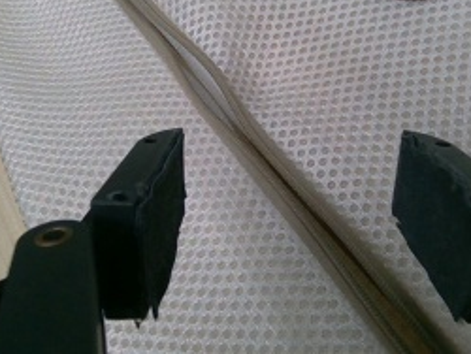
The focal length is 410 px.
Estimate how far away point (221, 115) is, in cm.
15.6
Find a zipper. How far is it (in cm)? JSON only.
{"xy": [396, 319], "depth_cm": 12.0}
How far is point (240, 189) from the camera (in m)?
0.145
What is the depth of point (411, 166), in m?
0.090
